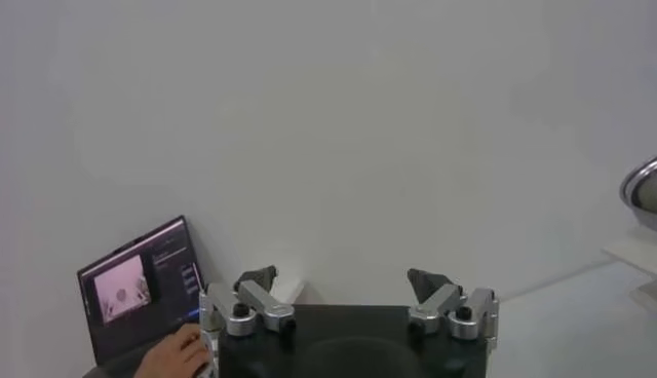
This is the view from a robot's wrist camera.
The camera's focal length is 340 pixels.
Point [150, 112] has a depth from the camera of 29.8 inches.
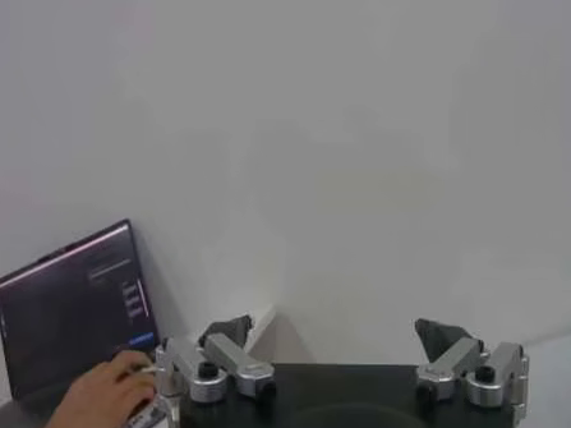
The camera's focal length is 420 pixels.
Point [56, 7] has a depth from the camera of 30.1 inches.
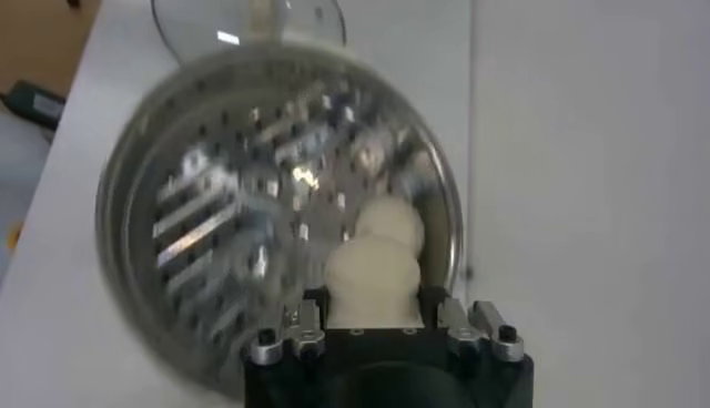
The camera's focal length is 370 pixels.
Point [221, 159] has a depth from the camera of 13.7 inches.
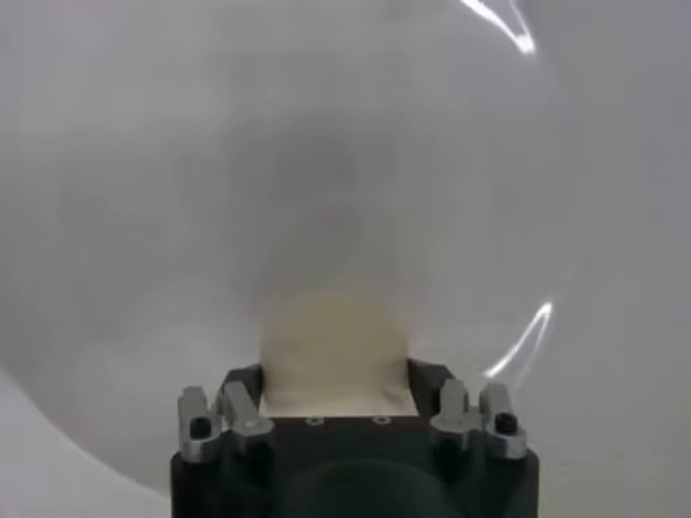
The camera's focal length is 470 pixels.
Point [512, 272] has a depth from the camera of 11.2 inches.
